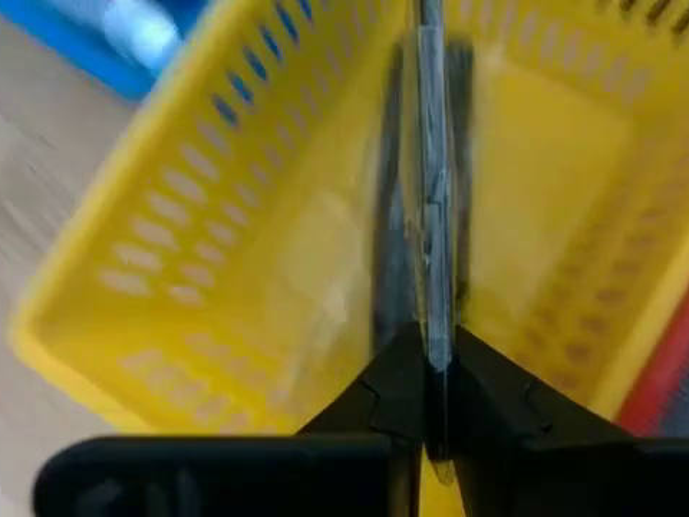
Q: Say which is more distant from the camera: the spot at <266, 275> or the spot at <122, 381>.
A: spot at <266, 275>
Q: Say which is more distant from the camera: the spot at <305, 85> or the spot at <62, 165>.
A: spot at <62, 165>
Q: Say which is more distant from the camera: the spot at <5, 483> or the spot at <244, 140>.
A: spot at <5, 483>
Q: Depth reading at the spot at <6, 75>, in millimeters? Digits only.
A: 177
